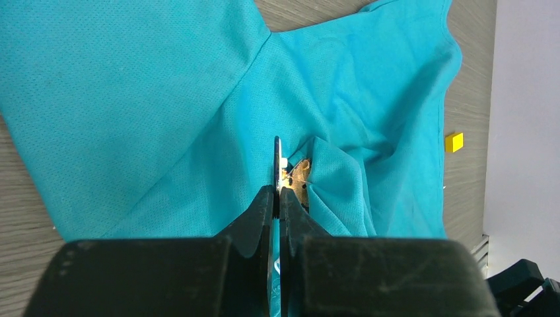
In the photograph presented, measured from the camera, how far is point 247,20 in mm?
189

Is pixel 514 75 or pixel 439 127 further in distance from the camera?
pixel 514 75

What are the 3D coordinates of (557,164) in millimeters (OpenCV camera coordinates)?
(593, 10, 602)

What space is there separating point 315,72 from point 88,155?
0.18 m

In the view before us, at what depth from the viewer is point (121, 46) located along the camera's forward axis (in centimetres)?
14.7

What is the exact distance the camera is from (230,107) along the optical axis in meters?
0.19

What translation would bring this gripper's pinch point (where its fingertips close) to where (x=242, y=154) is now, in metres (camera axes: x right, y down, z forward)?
(-0.023, -0.021, 0.045)

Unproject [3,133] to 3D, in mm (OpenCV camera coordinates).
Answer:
(-121, -11, 124)

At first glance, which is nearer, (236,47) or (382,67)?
(236,47)

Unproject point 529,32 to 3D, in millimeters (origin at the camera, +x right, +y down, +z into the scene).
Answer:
(558, -284, 630)

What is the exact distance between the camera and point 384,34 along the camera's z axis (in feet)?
1.05

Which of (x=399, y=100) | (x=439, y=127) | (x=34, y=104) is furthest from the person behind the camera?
(x=439, y=127)

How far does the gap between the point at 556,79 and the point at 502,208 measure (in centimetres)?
30.1

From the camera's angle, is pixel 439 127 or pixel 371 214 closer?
pixel 371 214

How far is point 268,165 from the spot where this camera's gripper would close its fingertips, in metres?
0.07

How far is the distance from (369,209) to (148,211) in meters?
0.19

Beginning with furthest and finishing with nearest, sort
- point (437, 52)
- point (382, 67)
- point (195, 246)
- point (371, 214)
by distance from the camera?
point (437, 52), point (382, 67), point (371, 214), point (195, 246)

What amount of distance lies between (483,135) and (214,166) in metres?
0.68

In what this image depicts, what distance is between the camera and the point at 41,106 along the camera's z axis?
0.13 metres

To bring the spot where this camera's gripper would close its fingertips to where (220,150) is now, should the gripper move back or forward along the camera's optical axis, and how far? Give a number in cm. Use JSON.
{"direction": "forward", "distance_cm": 3.6}

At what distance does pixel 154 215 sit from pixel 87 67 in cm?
8.4

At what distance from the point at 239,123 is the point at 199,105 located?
0.03 meters

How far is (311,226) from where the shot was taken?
0.304 feet

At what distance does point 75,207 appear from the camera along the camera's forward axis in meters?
0.14

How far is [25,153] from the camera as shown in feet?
0.41

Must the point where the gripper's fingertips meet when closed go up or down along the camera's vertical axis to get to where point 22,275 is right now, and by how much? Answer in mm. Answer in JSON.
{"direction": "down", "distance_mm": 35}

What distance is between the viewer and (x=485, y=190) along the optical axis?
2.269ft
